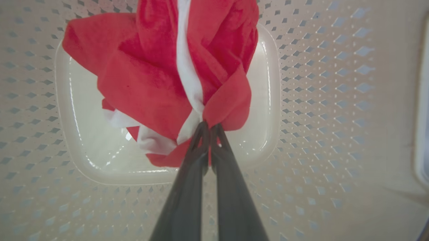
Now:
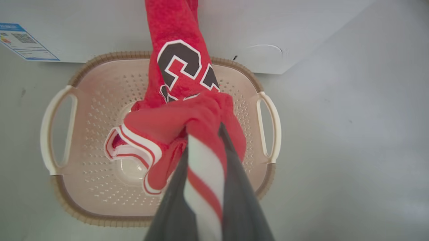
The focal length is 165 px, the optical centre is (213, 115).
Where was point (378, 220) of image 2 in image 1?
out of view
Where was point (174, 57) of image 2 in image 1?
out of view
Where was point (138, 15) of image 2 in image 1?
out of view
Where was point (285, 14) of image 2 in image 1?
out of view
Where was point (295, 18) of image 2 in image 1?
out of view
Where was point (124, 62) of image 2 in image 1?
out of view
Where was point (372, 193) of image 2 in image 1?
out of view
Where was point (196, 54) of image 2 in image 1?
out of view
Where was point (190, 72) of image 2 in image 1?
out of view
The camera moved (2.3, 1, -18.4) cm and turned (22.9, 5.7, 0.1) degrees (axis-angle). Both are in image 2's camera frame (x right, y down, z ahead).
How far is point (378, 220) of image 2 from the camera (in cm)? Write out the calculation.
Match in image 1: out of view, so can't triangulate
Depth ≈ 42.8 cm
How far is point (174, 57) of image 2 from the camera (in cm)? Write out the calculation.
Match in image 1: out of view, so can't triangulate
Depth ≈ 17.8 cm
